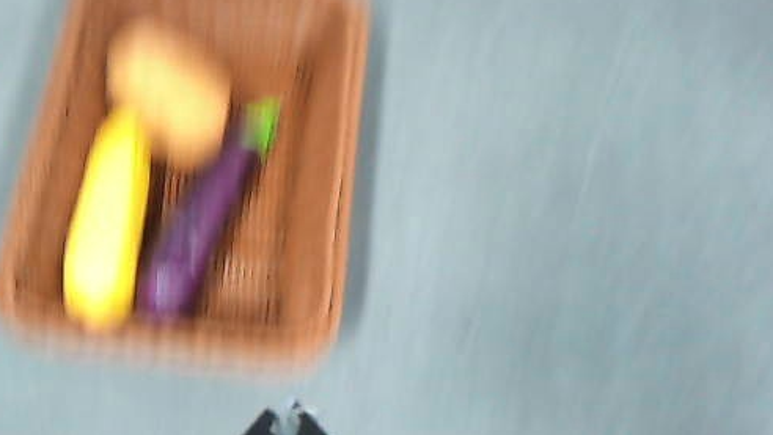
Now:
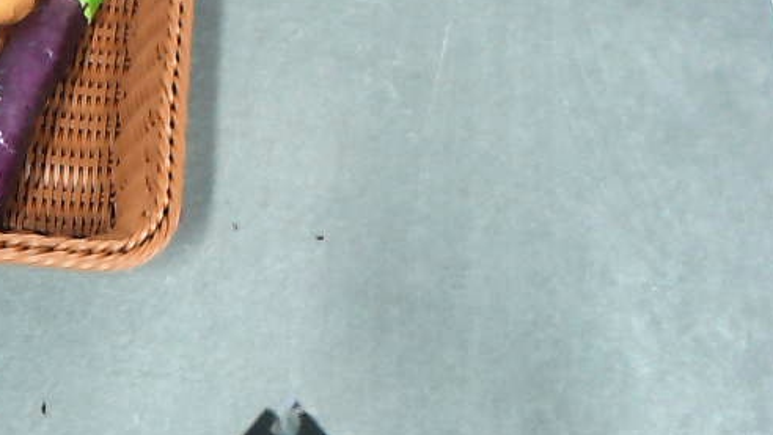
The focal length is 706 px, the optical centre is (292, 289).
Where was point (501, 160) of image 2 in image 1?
[648, 267]
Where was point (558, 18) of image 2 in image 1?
[710, 122]
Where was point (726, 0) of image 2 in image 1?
out of view
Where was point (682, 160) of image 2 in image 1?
out of view
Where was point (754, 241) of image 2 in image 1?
out of view
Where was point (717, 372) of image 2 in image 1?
out of view
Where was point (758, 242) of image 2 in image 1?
out of view
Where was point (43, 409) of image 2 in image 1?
out of view
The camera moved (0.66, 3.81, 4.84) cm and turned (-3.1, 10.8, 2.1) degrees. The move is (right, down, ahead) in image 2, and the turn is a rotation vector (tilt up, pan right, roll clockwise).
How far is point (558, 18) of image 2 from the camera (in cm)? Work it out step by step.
Same point in image 1: (710, 122)
Lens distortion: small
With the camera's turn undone = (710, 122) rotated by (3.1, -10.8, -2.1) degrees = (545, 85)
Disparity in y = 85 − 18 = 67 px
Pixels from centre = 85 − 289 = -204 px
Depth = (focal length × move down − pixels from centre × move ahead) ÷ disparity = (706 × 3.81 − (-204) × 4.84) ÷ 67 = (2689.86 − (-987.36)) ÷ 67 = 3677.22 ÷ 67 = 54.9 cm
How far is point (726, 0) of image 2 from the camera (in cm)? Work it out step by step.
Same point in image 1: out of view, so can't triangulate
Estimated depth ≈ 60.4 cm
